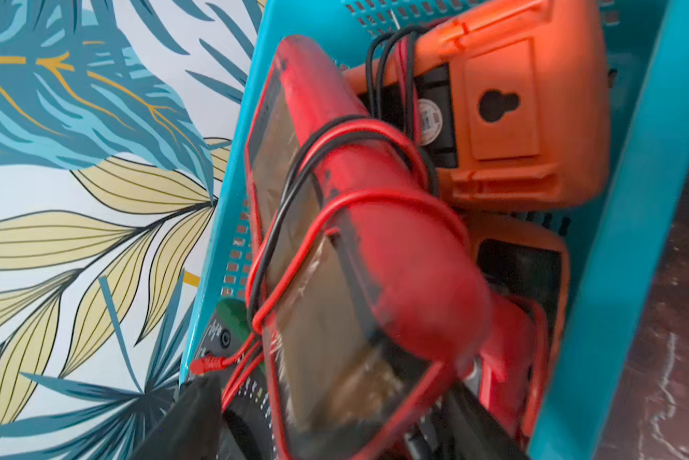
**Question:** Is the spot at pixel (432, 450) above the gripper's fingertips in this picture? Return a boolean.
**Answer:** false

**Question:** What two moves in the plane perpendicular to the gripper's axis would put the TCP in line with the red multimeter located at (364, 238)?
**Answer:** 0.9 cm to the right; 4.0 cm up

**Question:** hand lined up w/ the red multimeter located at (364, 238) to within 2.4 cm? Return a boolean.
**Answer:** false

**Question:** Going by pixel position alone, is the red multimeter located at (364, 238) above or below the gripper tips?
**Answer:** above

